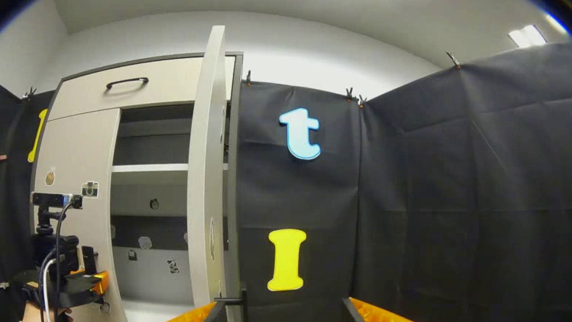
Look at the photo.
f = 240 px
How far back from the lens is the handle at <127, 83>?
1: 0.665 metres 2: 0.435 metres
2: 0.435 metres
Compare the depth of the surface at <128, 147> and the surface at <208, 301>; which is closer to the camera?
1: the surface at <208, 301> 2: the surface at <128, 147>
1: the surface at <208, 301>
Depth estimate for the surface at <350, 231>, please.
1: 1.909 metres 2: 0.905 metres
2: 0.905 metres
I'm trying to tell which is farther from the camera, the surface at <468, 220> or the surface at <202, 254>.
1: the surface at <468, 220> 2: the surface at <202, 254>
1: the surface at <468, 220>
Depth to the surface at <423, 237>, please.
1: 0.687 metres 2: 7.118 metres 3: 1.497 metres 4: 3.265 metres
1: 0.687 metres
